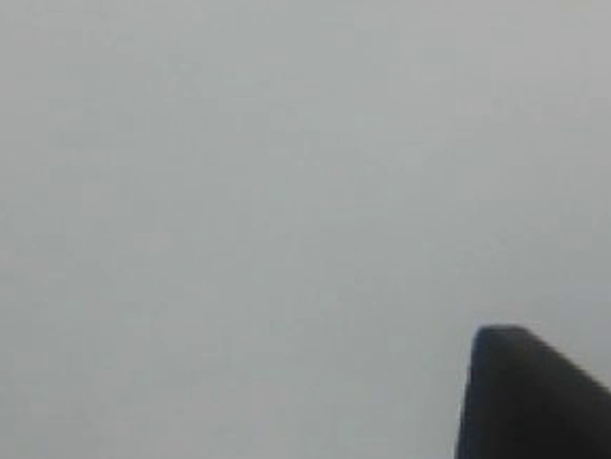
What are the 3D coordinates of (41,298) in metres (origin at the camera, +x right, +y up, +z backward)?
(-0.088, -0.023, -0.352)

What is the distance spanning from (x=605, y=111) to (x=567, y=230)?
0.059 meters

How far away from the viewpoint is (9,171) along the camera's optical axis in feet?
1.232

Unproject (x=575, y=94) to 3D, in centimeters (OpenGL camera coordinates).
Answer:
(10.4, 5.3, -42.3)

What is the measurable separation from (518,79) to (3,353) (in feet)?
0.729

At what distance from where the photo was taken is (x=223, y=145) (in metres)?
0.392

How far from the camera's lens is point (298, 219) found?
0.380m

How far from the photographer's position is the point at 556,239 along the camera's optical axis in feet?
1.272

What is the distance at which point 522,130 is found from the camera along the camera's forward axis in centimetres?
41.1

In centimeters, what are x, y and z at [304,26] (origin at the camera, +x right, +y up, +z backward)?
(0.0, 8.2, -42.6)

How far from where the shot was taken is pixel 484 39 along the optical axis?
433 mm

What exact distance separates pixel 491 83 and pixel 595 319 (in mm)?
101

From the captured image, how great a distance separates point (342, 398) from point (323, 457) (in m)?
0.020

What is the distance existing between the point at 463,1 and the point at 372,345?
16.3 cm

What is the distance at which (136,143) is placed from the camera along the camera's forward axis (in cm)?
38.8

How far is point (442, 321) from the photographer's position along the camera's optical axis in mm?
365

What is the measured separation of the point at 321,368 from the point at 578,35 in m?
0.184

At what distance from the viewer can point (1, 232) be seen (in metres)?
0.362
